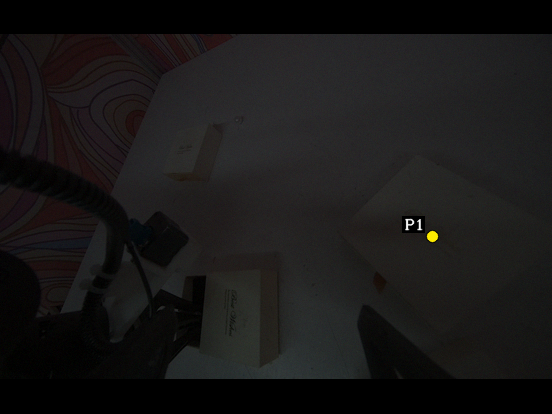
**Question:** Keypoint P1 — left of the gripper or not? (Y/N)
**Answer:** N

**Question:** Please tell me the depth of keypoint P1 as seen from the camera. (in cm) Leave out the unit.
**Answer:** 14.3

